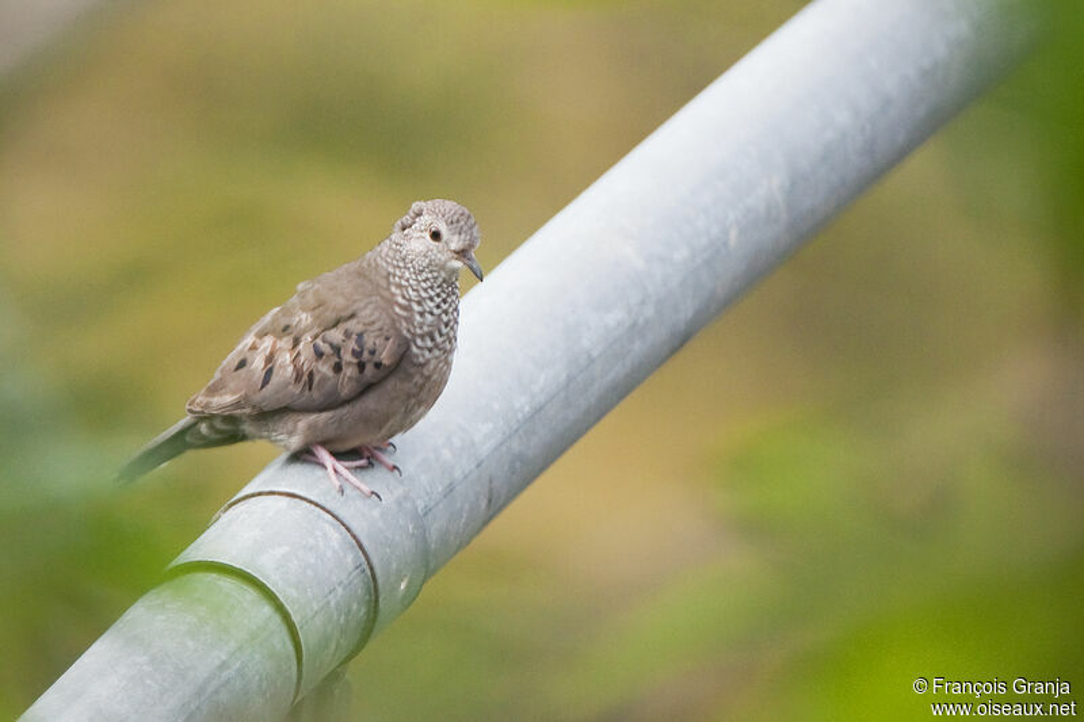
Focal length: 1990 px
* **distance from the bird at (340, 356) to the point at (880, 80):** 222 mm
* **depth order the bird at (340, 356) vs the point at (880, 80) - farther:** The bird at (340, 356)
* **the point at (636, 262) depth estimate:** 537 mm
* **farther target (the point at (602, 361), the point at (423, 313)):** The point at (423, 313)
